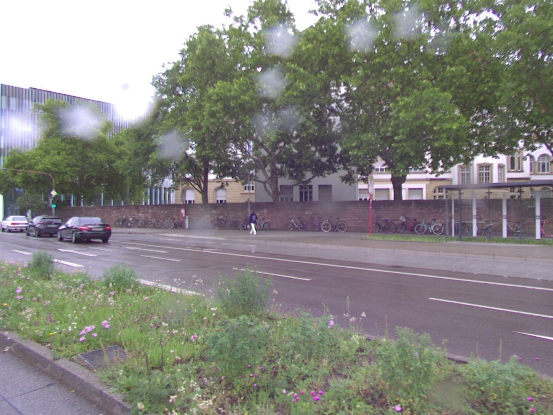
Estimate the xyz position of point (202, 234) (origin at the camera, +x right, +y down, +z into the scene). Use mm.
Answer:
(-5259, 1927, 30607)

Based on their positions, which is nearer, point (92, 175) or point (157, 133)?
point (157, 133)

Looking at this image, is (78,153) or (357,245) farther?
(78,153)

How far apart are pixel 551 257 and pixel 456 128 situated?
795 centimetres

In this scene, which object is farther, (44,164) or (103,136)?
(103,136)

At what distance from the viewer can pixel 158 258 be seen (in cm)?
1561

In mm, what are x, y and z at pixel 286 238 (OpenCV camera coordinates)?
(630, 1794, 25244)

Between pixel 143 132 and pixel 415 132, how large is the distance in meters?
22.5

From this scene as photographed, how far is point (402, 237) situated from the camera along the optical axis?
74.8ft

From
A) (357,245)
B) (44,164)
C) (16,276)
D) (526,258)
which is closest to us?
(16,276)

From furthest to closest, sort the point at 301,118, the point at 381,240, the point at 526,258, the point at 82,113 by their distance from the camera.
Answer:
the point at 82,113 → the point at 301,118 → the point at 381,240 → the point at 526,258

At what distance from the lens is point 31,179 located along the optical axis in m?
47.5

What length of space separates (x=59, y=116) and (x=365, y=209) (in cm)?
4398

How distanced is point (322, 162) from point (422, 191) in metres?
25.3

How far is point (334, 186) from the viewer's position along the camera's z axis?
1659 inches

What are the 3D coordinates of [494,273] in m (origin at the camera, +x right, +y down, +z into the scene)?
(6.00, 1.75, 11.10)

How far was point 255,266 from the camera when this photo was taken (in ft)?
41.3

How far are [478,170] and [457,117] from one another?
115 feet

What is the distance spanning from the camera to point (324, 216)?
1193 inches

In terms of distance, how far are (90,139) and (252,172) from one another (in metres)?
22.7

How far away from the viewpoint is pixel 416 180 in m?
55.3

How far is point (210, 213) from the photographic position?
3664 cm

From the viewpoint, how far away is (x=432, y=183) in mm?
54982
